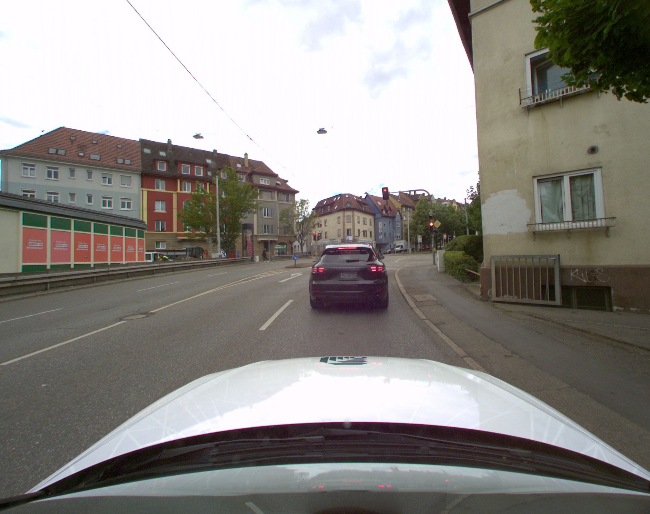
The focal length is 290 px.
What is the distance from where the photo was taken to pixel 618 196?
18.5ft

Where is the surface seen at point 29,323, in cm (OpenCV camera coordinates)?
(-654, 144, 682)

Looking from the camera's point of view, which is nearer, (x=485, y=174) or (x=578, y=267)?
(x=578, y=267)

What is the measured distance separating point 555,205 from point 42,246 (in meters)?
19.4

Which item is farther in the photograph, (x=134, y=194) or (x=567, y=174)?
(x=134, y=194)

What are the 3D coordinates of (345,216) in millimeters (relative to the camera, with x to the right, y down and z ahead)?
(5146, -9869, 69871)

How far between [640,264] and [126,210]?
53.2m

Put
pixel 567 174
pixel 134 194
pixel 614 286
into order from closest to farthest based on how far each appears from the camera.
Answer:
pixel 614 286 → pixel 567 174 → pixel 134 194

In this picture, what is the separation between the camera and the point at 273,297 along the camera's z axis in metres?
9.06

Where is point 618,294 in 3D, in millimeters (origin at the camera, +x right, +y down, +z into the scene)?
(6024, 759, 5610)

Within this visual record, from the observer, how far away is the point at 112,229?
58.3ft

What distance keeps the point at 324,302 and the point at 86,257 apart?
15.5m

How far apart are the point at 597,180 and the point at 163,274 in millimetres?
20432

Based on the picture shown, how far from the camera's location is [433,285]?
964cm

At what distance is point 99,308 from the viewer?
828 cm

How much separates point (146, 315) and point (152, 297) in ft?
10.1

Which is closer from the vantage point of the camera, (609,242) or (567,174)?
(609,242)

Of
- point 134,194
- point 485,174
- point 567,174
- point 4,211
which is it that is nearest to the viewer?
point 567,174

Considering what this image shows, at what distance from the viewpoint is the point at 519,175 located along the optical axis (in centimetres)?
670

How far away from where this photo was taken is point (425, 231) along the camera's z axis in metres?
63.1

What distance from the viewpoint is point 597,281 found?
5.80 m

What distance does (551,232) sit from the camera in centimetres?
636

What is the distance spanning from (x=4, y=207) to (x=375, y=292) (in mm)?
15308
